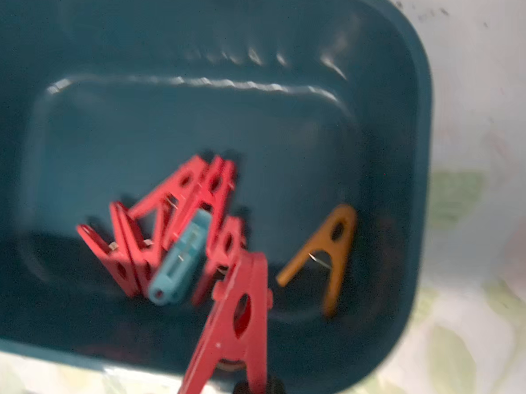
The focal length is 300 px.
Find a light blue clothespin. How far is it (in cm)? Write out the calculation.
Position in the image: (172, 279)
Opposite edges: (169, 251), (197, 267)
Size in the image = √((197 - 169)² + (267 - 251)²) = 32 px
Physical size ≈ 1.9 cm
Depth = focal length × physical size / size in the image = 300 × 1.9 / 32 = 17.8 cm
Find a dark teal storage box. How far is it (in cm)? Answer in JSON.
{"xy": [77, 79], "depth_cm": 20.7}
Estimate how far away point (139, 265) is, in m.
0.19
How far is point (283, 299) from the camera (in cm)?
18.3
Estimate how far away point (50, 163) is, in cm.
20.8
